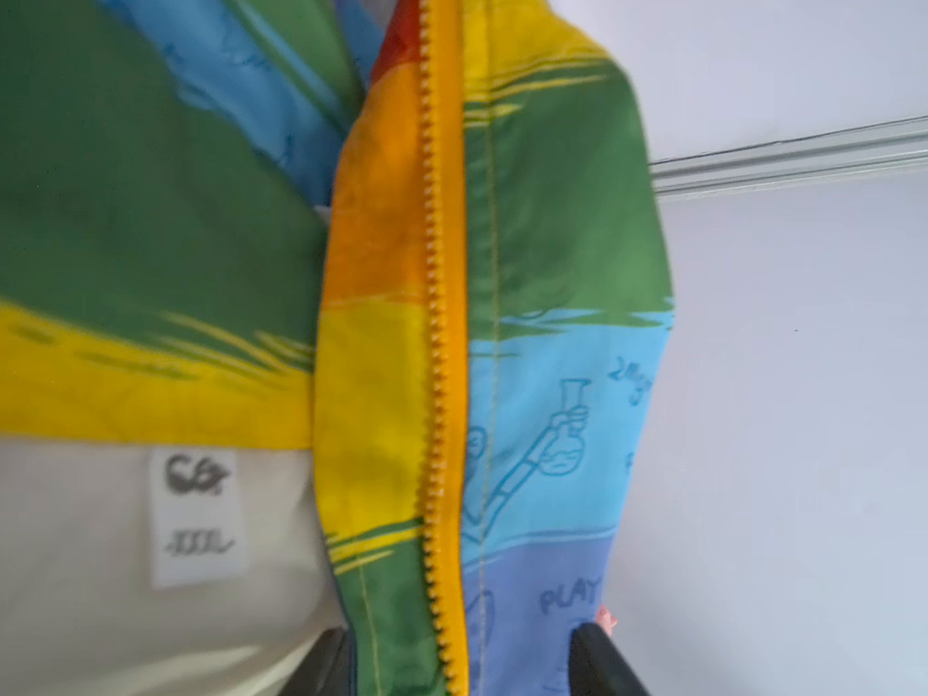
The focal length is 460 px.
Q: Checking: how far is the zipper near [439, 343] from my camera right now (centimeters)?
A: 8.7 cm
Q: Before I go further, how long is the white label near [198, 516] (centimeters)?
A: 2.1 cm
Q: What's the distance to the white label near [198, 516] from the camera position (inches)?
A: 3.0 in
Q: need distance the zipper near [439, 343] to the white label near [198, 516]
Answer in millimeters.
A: 49 mm
